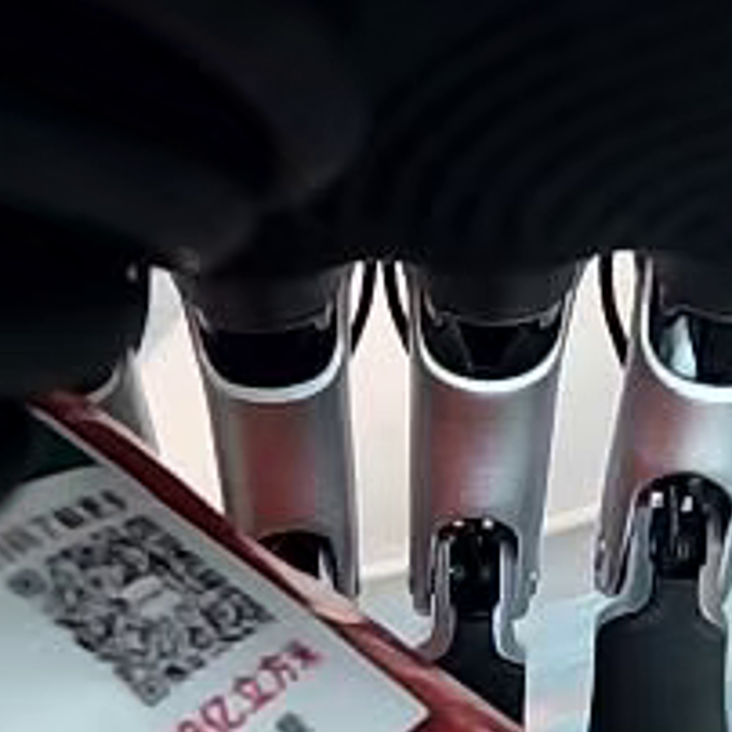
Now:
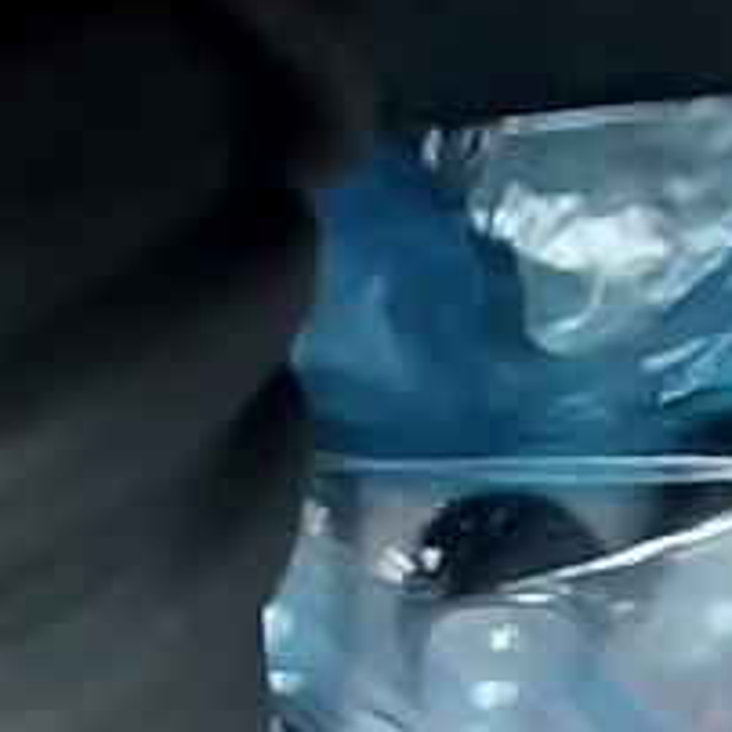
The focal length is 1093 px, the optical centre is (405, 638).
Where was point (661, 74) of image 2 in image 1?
on the gripper
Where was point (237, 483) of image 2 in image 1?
on the gripper
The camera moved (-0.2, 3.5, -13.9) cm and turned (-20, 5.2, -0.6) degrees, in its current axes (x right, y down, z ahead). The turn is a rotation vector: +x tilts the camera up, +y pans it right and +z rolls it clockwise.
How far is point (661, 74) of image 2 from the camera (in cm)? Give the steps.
In image 1: it moves with the camera, so can't triangulate
Depth by eye ≈ 7.2 cm
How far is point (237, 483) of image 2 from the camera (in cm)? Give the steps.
In image 1: it moves with the camera, so can't triangulate
Depth by eye ≈ 6.3 cm
